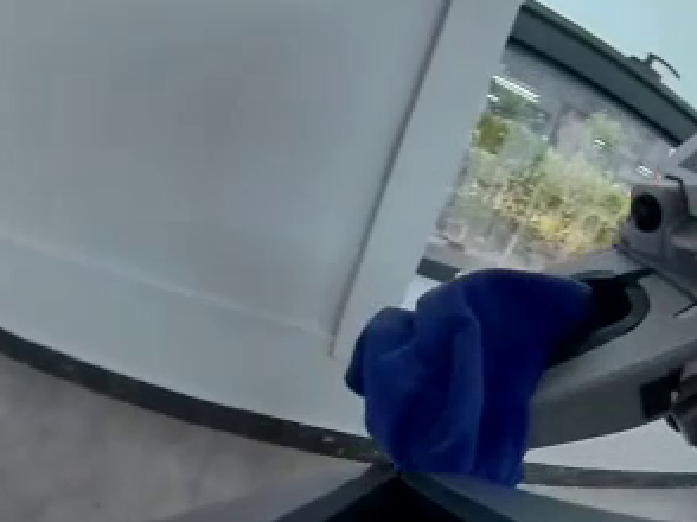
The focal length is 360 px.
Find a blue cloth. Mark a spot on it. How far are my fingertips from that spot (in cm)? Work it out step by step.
Where the fingertips would meet: at (414, 462), depth ≈ 11.0 cm
Blue cloth: at (449, 376), depth ≈ 10.6 cm
Ahead = object depth - fingertip depth = 10.6 - 11.0 = -0.4 cm
Right of the fingertips ≈ 1.0 cm
Down from the fingertips ≈ -3.0 cm
Total distance = √(ahead² + right² + down²) = √((-0.4)² + 1.0² + (-3.0)²) = 3.2 cm
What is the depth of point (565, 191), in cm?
93.6
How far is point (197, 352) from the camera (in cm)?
66.3
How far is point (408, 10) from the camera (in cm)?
42.9
